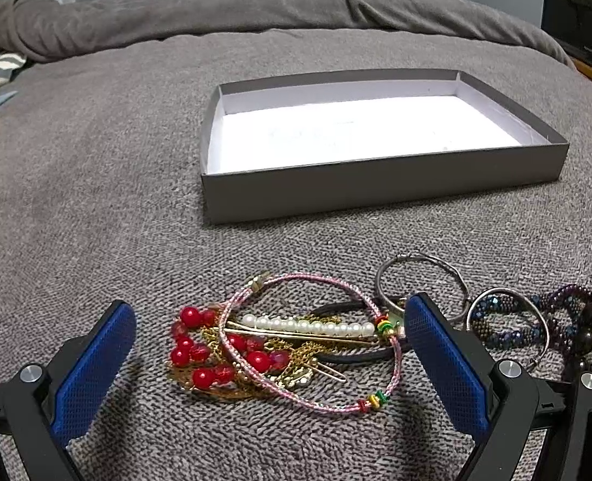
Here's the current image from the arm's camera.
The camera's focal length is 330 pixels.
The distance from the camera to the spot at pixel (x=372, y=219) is 19.6cm.
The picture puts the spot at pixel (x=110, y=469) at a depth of 9.1cm.
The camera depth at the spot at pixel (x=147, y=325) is 13.9cm.
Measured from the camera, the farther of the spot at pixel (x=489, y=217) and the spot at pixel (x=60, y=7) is the spot at pixel (x=60, y=7).
